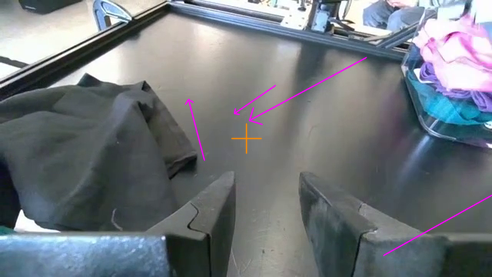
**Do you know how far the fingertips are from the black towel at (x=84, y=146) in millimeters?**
Around 206 mm, I'd say.

